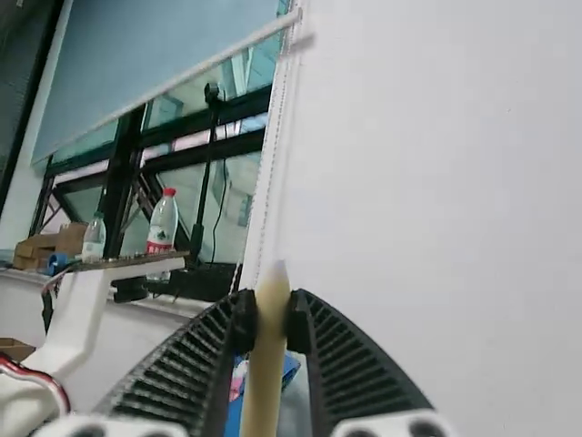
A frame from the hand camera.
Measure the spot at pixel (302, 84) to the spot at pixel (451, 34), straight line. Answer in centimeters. 28.5 cm.
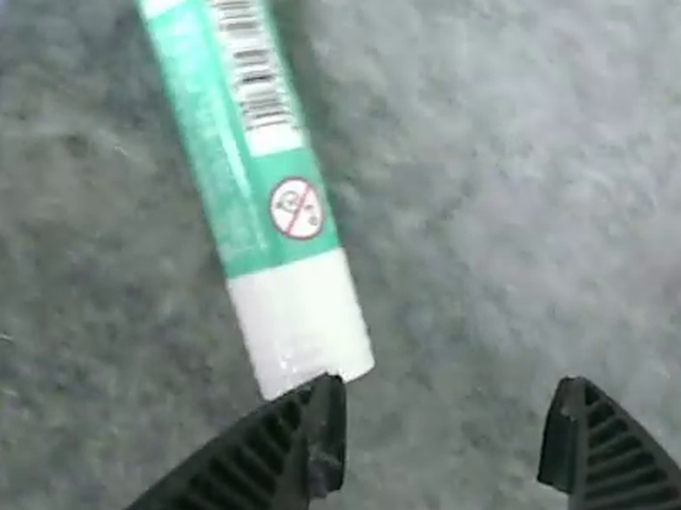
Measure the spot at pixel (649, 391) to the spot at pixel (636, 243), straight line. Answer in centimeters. 2.8 cm.
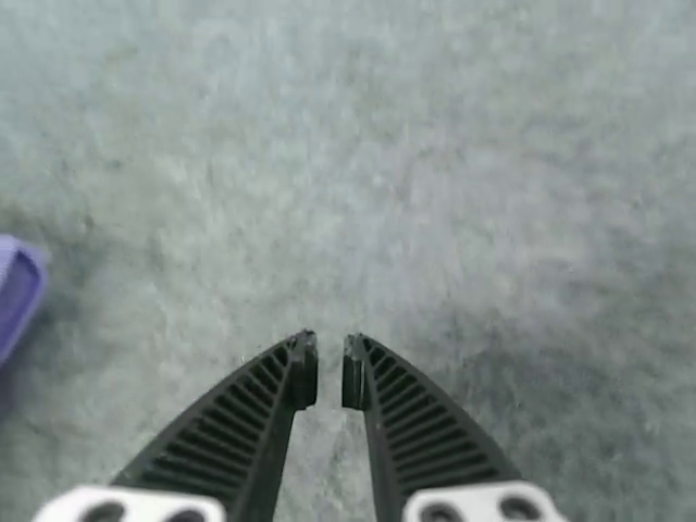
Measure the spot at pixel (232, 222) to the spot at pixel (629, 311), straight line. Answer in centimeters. 18.6 cm.
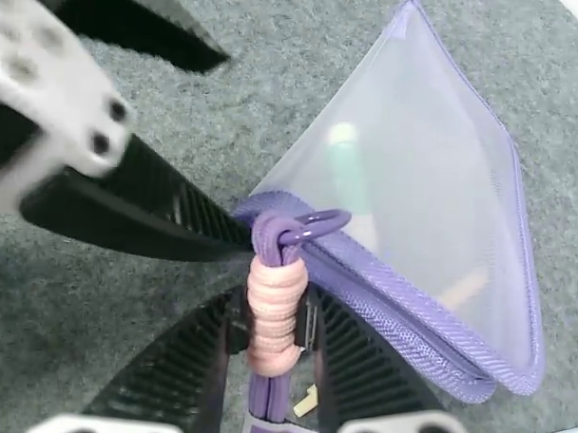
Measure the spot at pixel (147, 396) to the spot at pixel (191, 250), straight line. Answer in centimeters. 4.7 cm.
